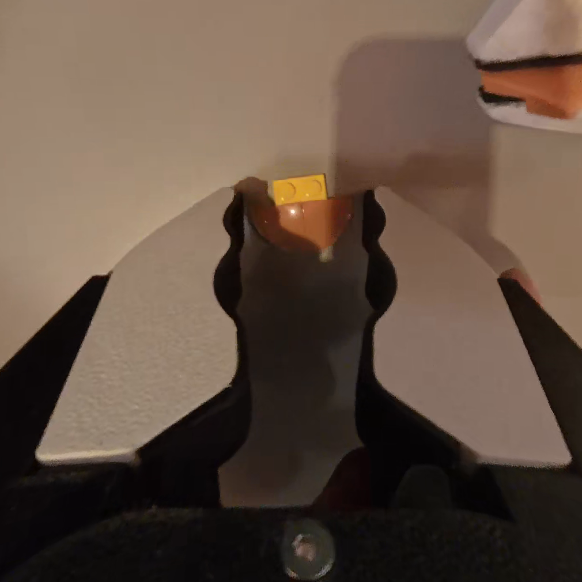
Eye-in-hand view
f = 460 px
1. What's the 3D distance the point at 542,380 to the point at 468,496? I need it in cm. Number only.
2.2
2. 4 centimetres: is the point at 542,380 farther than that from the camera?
Yes
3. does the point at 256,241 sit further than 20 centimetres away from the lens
No
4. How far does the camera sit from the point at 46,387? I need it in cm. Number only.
7.4
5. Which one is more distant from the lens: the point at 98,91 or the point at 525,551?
point at 98,91
